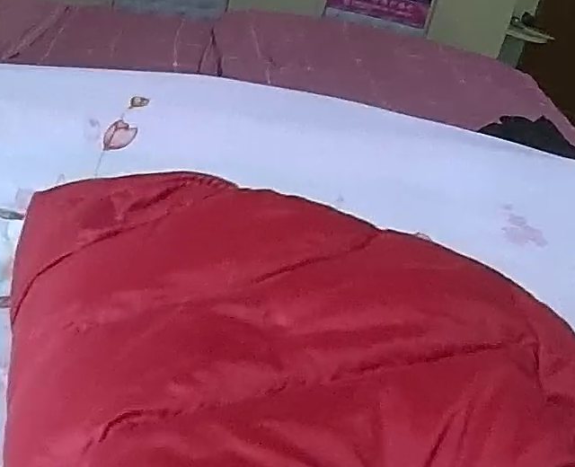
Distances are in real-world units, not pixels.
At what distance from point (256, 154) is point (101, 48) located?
3.673 ft

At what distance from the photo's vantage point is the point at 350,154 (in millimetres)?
455

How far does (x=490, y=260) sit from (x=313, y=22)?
153.4 centimetres

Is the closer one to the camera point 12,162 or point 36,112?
point 12,162

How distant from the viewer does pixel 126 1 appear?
2134mm

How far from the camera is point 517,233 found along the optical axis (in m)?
0.435

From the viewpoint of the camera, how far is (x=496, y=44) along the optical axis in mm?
2416

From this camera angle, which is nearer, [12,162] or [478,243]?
[12,162]

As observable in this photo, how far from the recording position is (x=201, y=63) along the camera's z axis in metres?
1.408

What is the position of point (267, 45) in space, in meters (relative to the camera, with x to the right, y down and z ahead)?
(-0.041, -0.438, 1.519)

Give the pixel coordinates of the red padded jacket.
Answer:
[292,388]

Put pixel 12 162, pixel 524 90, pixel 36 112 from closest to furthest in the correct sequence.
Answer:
pixel 12 162 < pixel 36 112 < pixel 524 90

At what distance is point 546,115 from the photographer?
1.636 meters

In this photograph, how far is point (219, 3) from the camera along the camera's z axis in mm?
2189

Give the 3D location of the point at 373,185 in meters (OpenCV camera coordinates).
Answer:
(0.055, -0.031, 0.428)

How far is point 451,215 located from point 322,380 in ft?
0.917

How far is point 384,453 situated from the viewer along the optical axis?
0.496 ft

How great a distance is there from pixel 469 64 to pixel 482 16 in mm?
644
